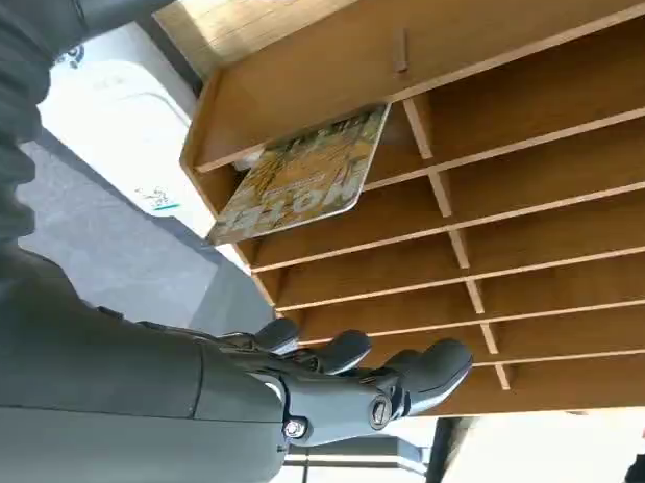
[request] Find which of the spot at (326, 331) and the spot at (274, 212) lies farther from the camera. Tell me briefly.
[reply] The spot at (326, 331) is deeper.
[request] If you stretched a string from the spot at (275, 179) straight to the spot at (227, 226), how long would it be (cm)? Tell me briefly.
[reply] 2.4 cm or so.
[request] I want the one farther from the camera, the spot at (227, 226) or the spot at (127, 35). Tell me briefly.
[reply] Looks like the spot at (127, 35).
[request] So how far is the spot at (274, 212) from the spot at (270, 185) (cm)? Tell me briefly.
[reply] approx 2.1 cm
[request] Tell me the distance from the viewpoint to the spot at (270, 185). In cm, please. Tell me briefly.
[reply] Roughly 15.2 cm.
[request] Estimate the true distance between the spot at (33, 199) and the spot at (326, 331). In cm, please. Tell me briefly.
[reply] My estimate is 183.2 cm.
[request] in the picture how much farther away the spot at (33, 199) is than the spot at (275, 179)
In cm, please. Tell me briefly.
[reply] 154.9 cm farther.
